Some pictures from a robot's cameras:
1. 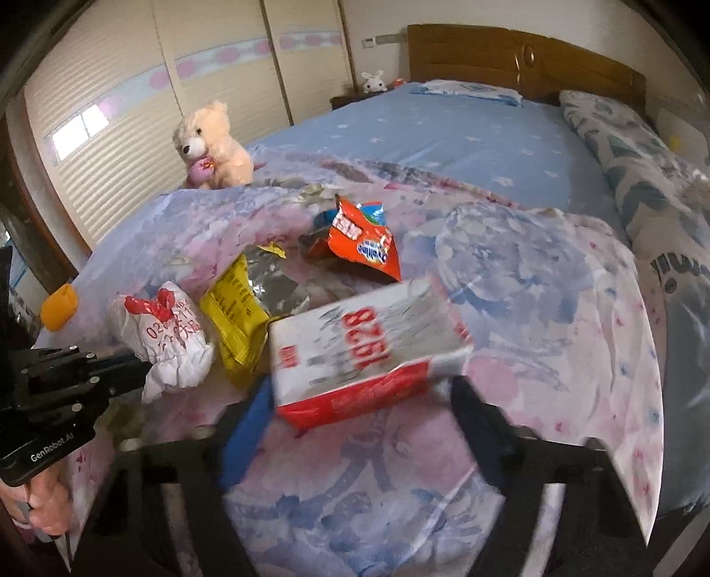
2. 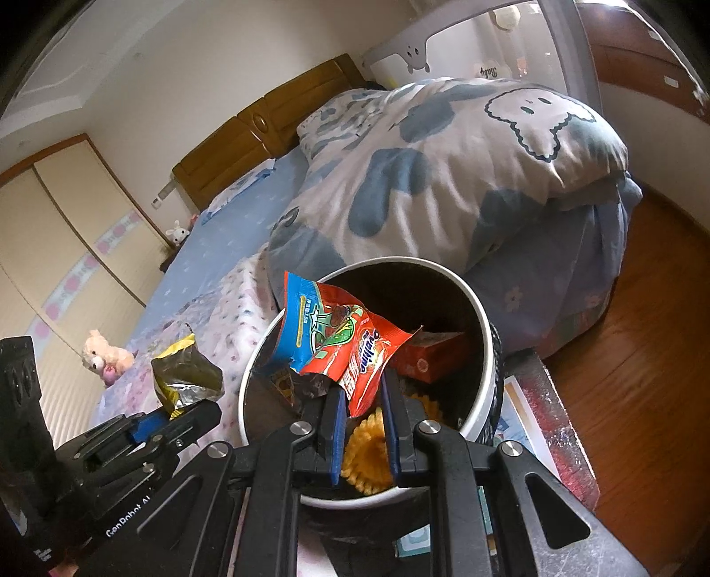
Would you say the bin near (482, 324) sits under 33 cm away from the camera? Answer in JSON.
{"estimate": true}

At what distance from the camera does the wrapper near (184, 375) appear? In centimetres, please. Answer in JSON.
{"estimate_cm": 13.2}

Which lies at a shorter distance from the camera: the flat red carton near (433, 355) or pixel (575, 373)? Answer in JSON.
{"estimate": "flat red carton near (433, 355)"}

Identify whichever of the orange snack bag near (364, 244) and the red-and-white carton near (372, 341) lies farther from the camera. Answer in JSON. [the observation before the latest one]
{"estimate": "orange snack bag"}

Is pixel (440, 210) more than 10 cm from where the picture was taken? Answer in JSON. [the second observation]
{"estimate": true}

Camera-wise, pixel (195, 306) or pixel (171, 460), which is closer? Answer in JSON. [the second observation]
{"estimate": "pixel (171, 460)"}

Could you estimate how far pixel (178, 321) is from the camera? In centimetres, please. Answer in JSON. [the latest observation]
{"estimate_cm": 47.6}

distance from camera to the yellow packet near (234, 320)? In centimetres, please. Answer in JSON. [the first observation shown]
{"estimate_cm": 13.0}

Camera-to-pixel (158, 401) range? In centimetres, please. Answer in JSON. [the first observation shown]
{"estimate_cm": 13.8}

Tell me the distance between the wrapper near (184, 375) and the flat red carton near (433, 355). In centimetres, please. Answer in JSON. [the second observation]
{"estimate_cm": 17.6}

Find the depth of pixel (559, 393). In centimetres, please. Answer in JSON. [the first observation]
{"estimate_cm": 10.7}

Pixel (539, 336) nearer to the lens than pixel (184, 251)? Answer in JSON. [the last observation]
{"estimate": true}

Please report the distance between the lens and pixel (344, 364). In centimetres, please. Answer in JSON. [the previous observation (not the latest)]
{"estimate_cm": 11.0}

